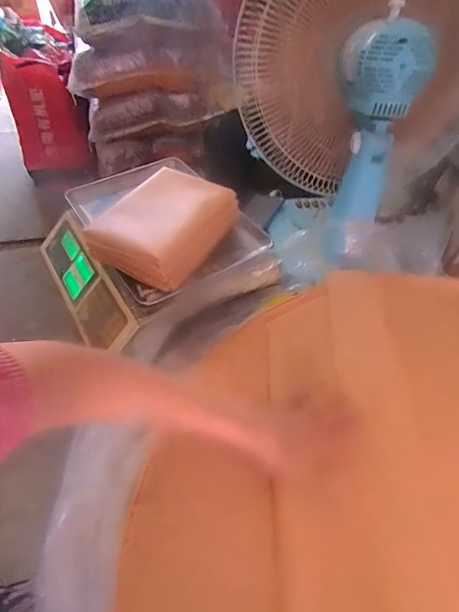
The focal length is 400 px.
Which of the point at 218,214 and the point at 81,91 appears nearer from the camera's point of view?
the point at 218,214

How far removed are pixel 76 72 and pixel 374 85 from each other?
1.18 meters

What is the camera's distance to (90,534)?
0.45 meters

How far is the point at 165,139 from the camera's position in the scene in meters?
1.50

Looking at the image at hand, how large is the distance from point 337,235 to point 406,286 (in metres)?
0.14

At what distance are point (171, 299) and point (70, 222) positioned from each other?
310mm

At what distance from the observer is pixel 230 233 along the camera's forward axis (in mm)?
639

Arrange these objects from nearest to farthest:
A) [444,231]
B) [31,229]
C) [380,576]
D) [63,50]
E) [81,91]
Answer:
[380,576], [444,231], [81,91], [63,50], [31,229]

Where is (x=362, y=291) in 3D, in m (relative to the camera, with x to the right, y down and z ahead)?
(0.208, -0.022, 0.630)

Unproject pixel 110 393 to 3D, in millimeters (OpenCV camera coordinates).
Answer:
(-119, 87, 402)

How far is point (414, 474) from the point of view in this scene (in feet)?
1.51

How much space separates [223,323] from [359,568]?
363 millimetres

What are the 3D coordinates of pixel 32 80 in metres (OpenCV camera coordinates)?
(-0.676, -0.775, 1.385)

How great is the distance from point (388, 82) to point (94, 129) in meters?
1.19

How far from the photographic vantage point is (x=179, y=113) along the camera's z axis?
56.50 inches

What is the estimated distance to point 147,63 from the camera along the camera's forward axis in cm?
130.7

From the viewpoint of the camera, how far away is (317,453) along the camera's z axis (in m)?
0.45

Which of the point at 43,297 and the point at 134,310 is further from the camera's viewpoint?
the point at 43,297

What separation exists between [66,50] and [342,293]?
4.921ft

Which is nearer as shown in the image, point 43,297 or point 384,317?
point 384,317

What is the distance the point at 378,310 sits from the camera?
611mm

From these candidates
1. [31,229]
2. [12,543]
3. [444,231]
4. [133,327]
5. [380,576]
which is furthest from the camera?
[31,229]

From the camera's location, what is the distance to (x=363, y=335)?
23.21 inches
